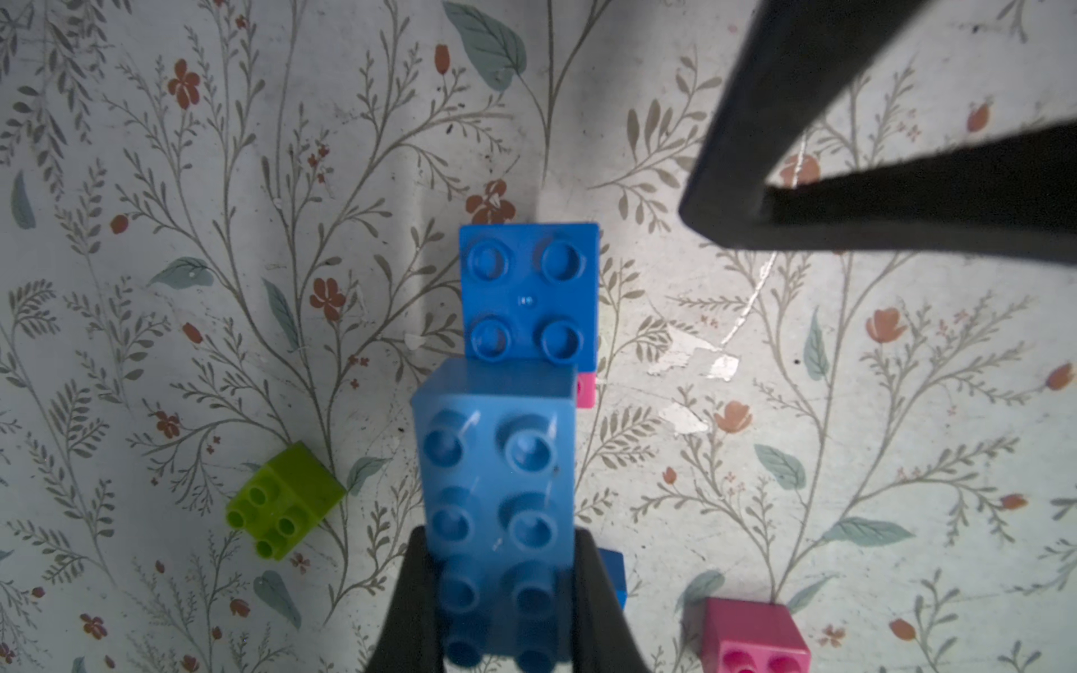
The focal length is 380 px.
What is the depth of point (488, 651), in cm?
7.2
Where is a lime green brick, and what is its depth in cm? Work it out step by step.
Pixel: (282, 503)
Opposite edges: (255, 473), (309, 530)
Apparent size = √((309 − 255)² + (530 − 473)²) = 79 px
True size ≈ 3.1 cm
Depth = focal length × true size / apparent size = 380 × 3.1 / 79 = 14.9 cm
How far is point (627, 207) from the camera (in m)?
0.13
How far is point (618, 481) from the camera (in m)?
0.15
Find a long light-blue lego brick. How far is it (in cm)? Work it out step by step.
Pixel: (495, 412)
Opposite edges: (426, 514), (573, 516)
Apparent size = √((573 − 426)² + (516 − 514)²) = 147 px
True size ≈ 2.7 cm
Depth = focal length × true size / apparent size = 380 × 2.7 / 147 = 7.0 cm
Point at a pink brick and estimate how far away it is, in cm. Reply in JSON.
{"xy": [753, 641], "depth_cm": 14.1}
